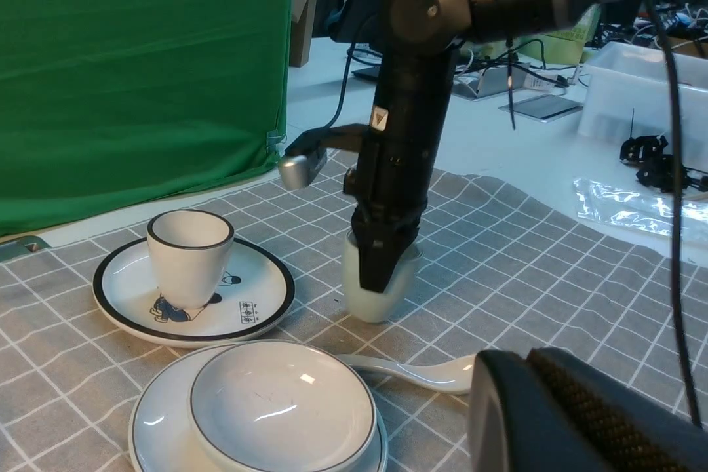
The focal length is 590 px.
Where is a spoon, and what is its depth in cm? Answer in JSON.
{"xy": [444, 377], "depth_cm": 51.8}
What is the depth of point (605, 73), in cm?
124.1
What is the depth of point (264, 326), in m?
0.519
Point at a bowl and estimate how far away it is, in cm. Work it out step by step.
Position in the image: (280, 400)
Edges: (189, 406), (374, 406)
Apparent size = 374 − 189 = 185 px
True size ≈ 12.6 cm
Depth = focal length × true size ÷ apparent size = 590 × 12.6 ÷ 185 = 40.2 cm
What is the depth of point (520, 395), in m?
0.097
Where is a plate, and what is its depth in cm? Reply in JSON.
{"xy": [246, 309], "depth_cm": 56.9}
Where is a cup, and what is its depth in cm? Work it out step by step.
Position in the image: (191, 233)
Edges: (190, 210), (190, 309)
Apparent size = 309 − 210 = 99 px
True size ≈ 9.3 cm
Depth = focal length × true size ÷ apparent size = 590 × 9.3 ÷ 99 = 55.4 cm
